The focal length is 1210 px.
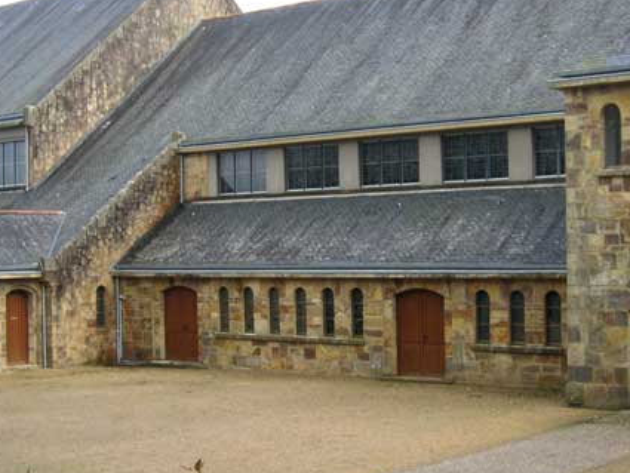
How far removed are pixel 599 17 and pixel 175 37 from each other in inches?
653

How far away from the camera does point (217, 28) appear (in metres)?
41.2

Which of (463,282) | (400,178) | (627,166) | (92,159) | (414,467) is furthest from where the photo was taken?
(92,159)

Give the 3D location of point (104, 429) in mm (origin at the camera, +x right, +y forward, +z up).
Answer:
(-3626, 20821, -3319)

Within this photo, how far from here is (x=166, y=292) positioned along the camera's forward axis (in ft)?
105

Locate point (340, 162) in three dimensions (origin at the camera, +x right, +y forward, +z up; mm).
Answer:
(651, 31293, 1913)

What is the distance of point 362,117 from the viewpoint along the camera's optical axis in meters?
30.9

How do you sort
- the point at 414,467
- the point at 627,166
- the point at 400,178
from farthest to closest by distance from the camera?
1. the point at 400,178
2. the point at 627,166
3. the point at 414,467

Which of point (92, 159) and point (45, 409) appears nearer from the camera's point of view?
point (45, 409)

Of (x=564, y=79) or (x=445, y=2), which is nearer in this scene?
(x=564, y=79)

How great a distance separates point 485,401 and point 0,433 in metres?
9.11

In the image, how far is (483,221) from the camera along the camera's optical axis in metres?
27.1

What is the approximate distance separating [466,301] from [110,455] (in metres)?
10.2

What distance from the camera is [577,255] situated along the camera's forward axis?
21.6 meters

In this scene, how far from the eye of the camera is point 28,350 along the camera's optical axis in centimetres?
3122

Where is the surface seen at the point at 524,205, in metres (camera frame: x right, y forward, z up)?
(4.69, 27.19, 0.70)

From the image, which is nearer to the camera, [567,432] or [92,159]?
[567,432]

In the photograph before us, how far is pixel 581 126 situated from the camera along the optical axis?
2154 cm

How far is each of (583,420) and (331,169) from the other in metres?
12.9

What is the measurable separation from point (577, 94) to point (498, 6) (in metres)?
11.6

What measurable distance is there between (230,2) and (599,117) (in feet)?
80.1

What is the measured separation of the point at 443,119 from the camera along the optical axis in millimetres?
29084

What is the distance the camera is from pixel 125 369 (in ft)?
103
